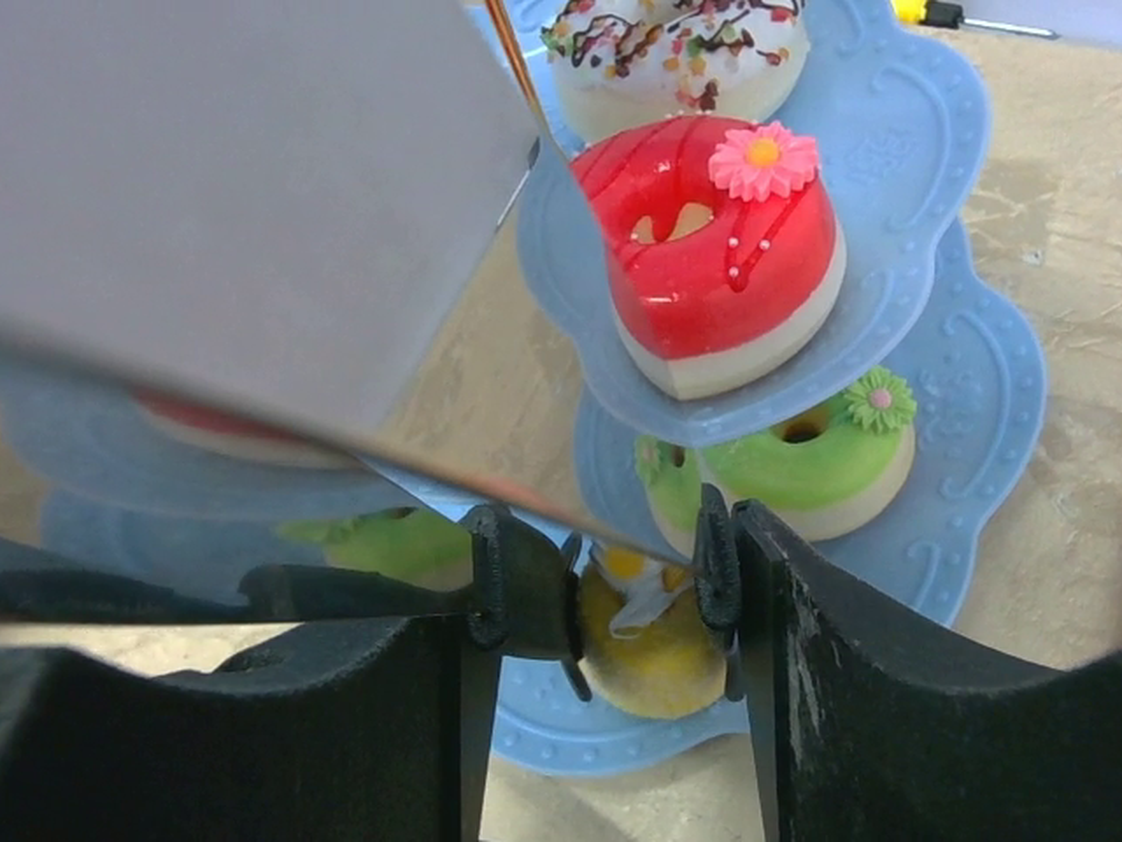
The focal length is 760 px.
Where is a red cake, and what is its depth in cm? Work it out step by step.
Position in the image: (705, 192)
Edges: (682, 116), (758, 377)
Apparent size = sqrt((758 - 682)^2 + (377 - 116)^2) = 272 px
Actual size ≈ 5.6 cm
Distance from the camera = focal length * actual size / apparent size = 760 * 5.6 / 272 = 15.6 cm
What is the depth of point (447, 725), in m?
0.10
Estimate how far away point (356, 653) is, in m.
0.07
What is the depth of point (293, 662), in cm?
7.1
